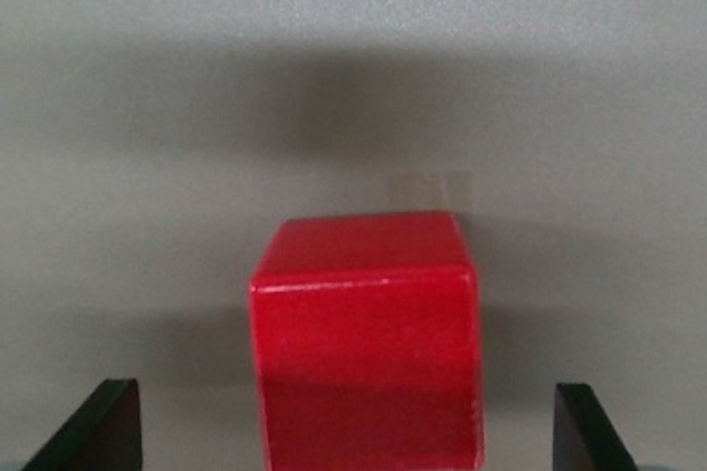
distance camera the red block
155 millimetres.
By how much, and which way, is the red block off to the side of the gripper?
4 millimetres to the right.
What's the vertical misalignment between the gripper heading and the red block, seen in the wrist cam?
20 millimetres up.
